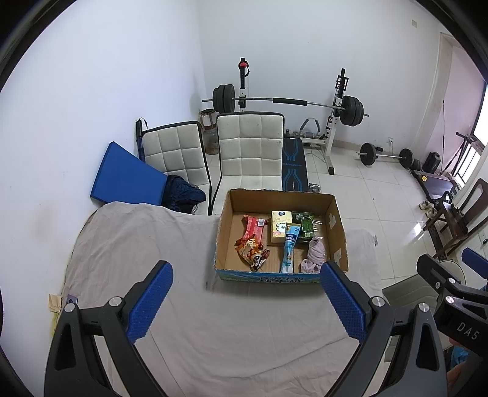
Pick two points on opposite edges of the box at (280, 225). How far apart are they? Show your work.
True size ≈ 9.8 cm
Opposite edges: (280, 242), (281, 210)
Size in the image = √((281 − 280)² + (242 − 210)²) = 32 px
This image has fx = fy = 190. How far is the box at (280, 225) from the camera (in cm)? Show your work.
Distance = focal length × true size / size in the image = 190 × 9.8 / 32 = 58.2 cm
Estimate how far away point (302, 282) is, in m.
0.453
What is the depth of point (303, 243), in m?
0.540
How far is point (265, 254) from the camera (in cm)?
48.7
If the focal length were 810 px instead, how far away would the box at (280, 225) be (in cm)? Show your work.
Distance = focal length × true size / size in the image = 810 × 9.8 / 32 = 248.1 cm
